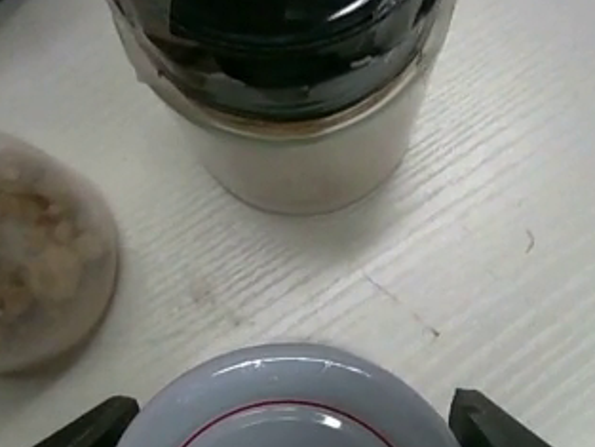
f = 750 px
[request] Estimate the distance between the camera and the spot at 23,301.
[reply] 6.7 inches.
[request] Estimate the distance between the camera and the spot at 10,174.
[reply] 6.3 inches.
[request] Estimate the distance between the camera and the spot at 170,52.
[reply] 4.5 inches.
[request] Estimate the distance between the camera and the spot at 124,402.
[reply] 5.5 inches.
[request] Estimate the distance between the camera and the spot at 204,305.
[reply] 8.3 inches.
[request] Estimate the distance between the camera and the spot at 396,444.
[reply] 4.0 inches.
